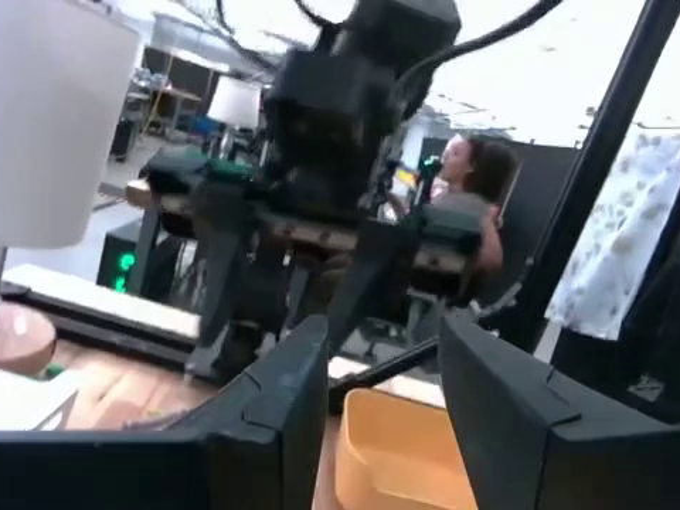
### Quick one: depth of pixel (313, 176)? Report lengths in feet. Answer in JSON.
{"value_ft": 0.8}

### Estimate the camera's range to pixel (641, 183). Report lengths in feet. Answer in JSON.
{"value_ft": 7.3}

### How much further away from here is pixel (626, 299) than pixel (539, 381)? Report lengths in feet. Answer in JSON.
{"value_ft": 6.8}

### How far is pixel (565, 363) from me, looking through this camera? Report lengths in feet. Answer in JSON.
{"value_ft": 8.4}

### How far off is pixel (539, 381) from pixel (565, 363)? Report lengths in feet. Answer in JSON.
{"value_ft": 9.3}

